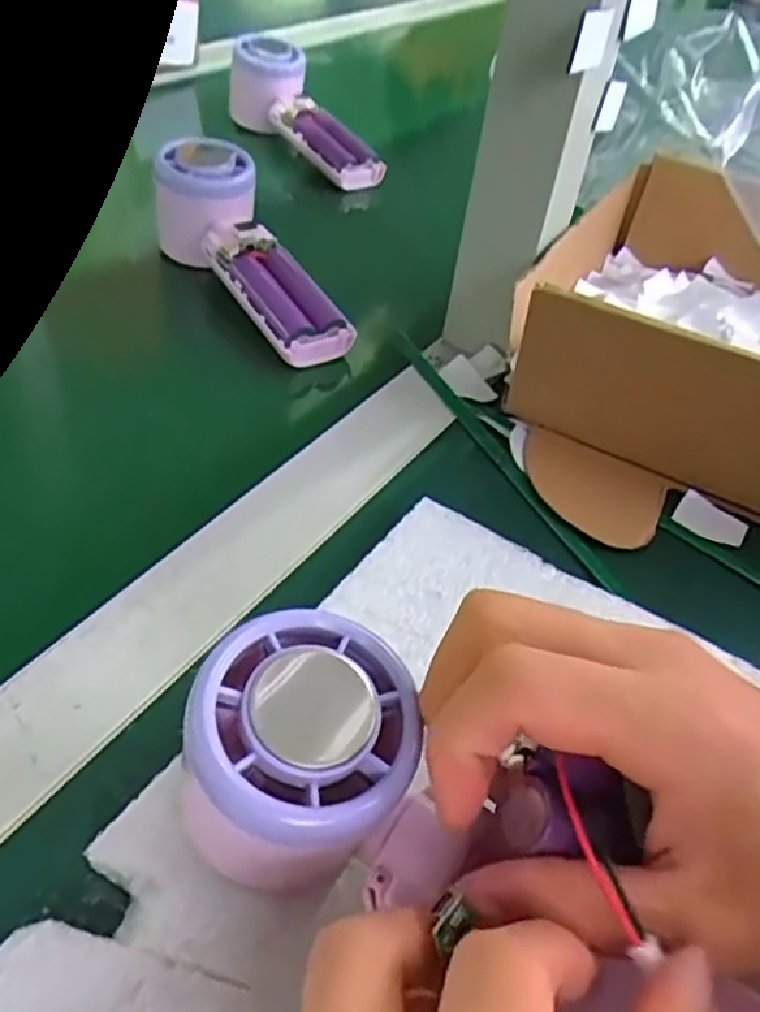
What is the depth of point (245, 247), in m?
0.422
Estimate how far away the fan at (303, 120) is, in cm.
61.1
